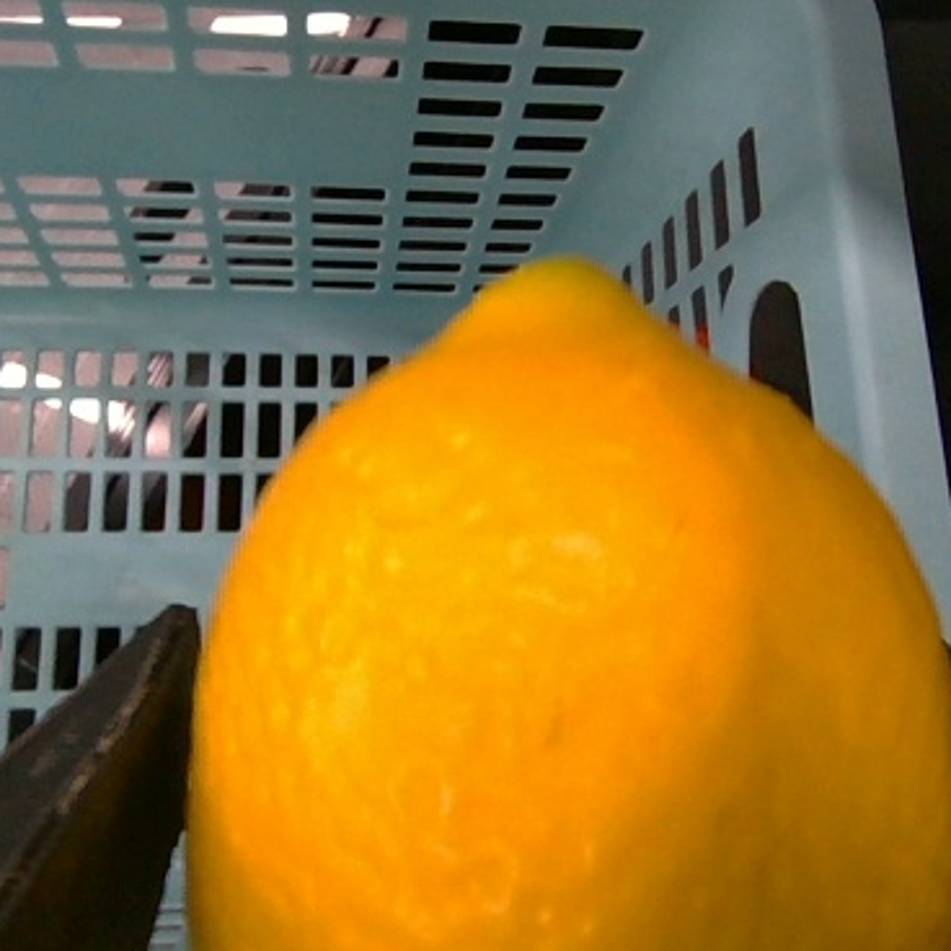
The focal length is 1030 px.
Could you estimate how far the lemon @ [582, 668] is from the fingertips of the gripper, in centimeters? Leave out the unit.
3.6
